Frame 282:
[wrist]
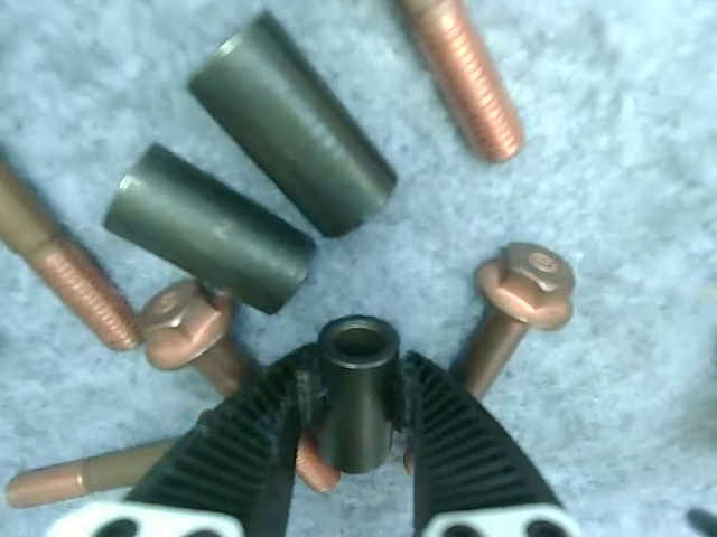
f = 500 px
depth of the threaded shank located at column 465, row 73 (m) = 0.080
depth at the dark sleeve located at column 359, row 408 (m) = 0.108
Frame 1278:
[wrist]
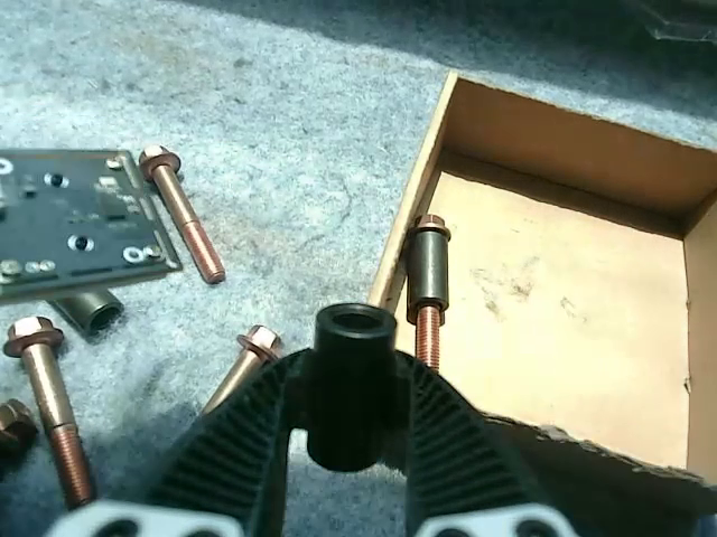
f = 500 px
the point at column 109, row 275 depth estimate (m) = 0.109
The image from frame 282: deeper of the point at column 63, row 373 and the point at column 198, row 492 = point at column 63, row 373
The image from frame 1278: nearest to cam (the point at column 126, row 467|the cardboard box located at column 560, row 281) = point at column 126, row 467
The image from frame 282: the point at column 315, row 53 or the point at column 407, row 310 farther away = point at column 407, row 310
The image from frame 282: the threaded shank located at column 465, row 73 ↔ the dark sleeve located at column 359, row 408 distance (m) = 0.070
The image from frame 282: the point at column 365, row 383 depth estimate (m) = 0.104
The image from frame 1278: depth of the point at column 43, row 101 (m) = 0.269
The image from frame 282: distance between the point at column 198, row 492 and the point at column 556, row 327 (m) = 0.071
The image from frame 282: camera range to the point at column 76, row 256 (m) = 0.098
